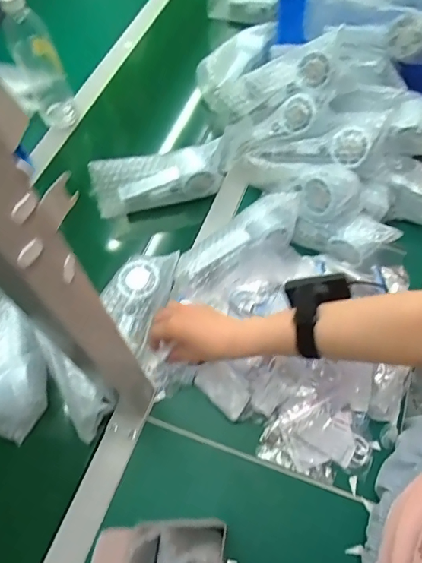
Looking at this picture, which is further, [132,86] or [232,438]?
[132,86]

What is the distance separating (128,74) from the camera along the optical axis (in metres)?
1.44

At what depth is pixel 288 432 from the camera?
516 mm

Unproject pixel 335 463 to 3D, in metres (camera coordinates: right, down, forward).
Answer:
(0.146, 0.213, 0.509)

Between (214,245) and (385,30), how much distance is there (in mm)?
411

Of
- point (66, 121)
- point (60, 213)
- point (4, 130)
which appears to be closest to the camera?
point (60, 213)

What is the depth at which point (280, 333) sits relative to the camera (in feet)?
1.50

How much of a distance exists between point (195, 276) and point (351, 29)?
447 millimetres

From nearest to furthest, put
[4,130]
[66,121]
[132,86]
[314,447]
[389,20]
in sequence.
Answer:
[314,447] → [389,20] → [4,130] → [66,121] → [132,86]

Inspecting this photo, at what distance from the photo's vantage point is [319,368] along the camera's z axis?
0.52 m

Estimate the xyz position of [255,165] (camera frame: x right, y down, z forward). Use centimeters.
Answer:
(6.8, -17.6, 66.4)

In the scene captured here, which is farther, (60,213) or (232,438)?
(232,438)

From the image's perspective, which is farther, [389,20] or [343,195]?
[389,20]

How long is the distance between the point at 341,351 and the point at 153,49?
1294 millimetres

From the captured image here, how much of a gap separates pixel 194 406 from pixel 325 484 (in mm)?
178

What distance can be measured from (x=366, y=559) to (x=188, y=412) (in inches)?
9.68

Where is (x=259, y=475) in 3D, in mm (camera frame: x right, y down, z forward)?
(57, 227, 512)

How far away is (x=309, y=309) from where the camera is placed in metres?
0.45

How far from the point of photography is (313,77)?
639 mm

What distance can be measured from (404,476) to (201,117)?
0.71 meters

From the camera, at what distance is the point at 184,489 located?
0.54 m

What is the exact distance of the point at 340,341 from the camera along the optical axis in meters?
0.43

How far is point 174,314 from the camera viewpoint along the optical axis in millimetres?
498
